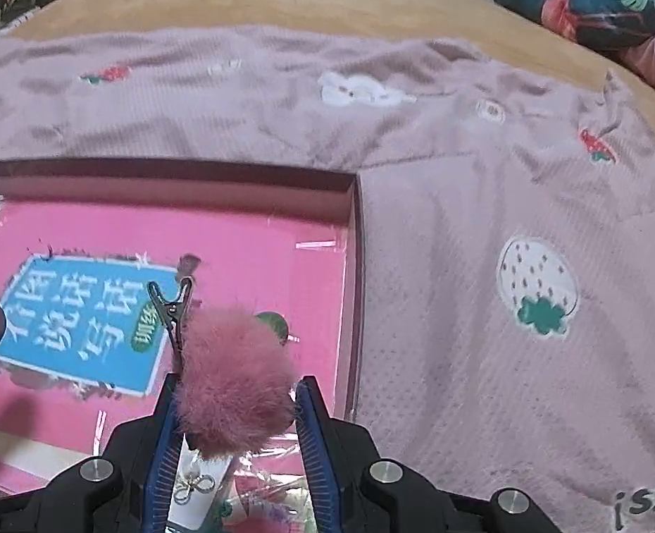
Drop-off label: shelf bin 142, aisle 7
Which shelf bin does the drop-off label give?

Shelf bin 142

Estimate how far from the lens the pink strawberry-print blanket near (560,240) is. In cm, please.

28.1 cm

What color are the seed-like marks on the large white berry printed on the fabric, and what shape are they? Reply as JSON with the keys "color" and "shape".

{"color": "dark", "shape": "small specks"}

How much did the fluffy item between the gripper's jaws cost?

The photo can't show what it cost.

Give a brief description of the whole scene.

A black and blue gripper has its jaws around a fluffy pink ball with a metal clip, above an open box with a pink interior. The box sits on pale pinkish fabric printed with fruit and other small designs. A light brown surface and some dark patterned fabric show at the top.

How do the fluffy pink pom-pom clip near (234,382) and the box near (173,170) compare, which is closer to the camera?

the fluffy pink pom-pom clip

